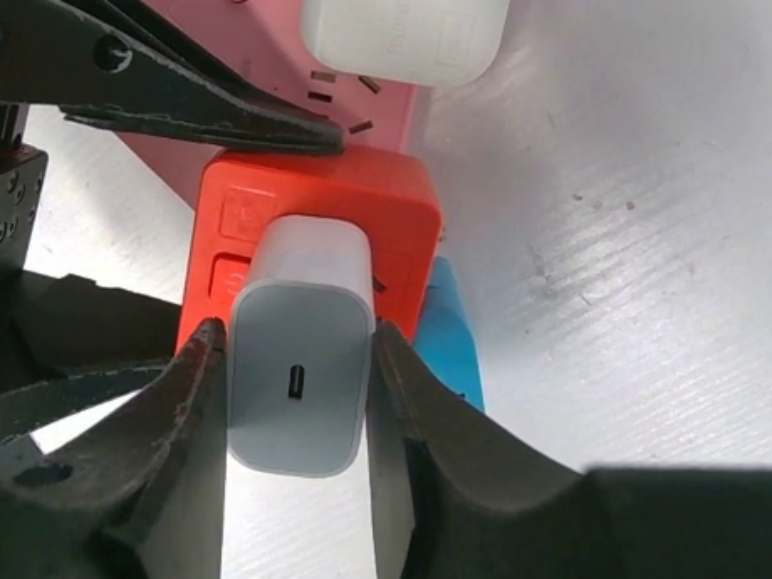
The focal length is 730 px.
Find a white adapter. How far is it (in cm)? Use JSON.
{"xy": [301, 312], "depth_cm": 14.1}
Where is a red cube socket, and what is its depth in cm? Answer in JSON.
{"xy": [365, 187], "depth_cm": 18.3}
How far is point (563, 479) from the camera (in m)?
0.07
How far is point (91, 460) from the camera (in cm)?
7.7
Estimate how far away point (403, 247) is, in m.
0.18
